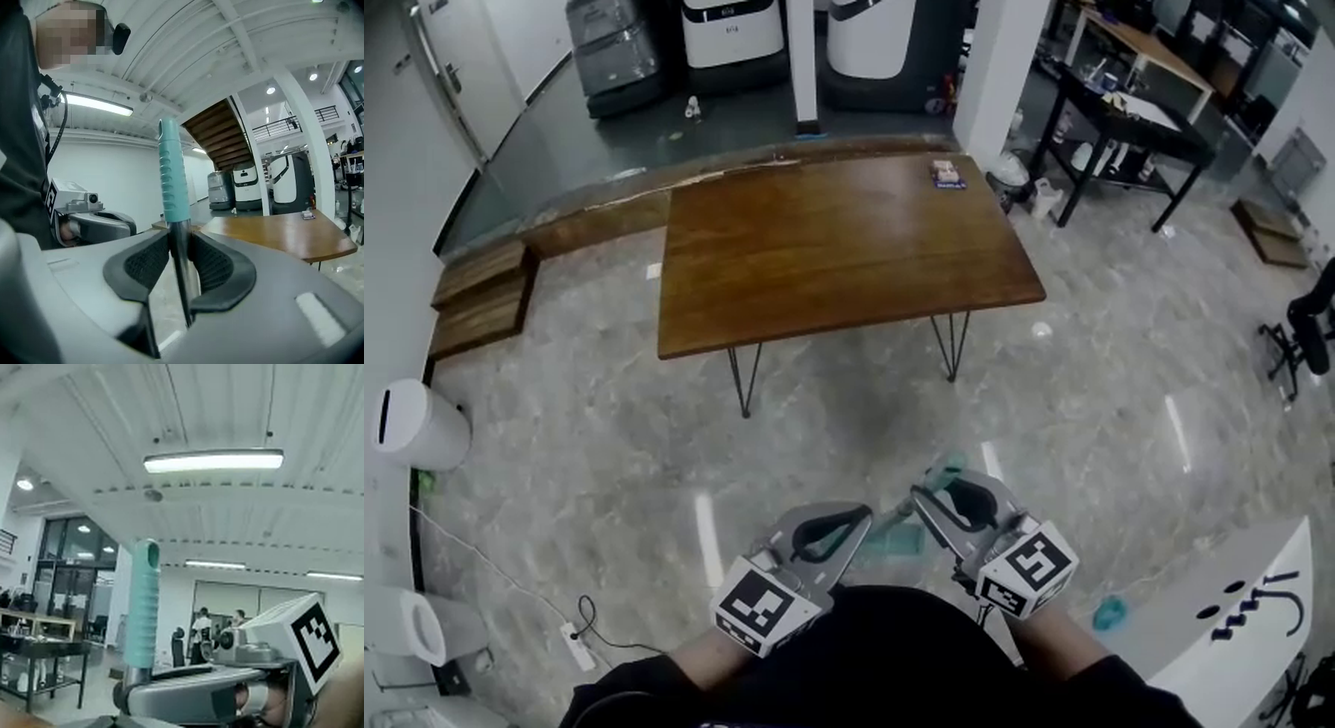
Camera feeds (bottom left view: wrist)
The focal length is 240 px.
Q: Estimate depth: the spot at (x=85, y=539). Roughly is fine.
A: 5.1 m.
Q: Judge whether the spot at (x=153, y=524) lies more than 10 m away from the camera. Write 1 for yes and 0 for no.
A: 0
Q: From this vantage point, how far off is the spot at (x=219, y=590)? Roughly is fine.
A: 5.2 m.
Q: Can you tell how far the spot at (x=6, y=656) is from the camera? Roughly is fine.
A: 1.6 m.
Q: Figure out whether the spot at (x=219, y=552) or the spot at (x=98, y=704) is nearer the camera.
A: The spot at (x=98, y=704).
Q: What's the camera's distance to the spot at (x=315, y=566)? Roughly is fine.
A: 4.8 m.
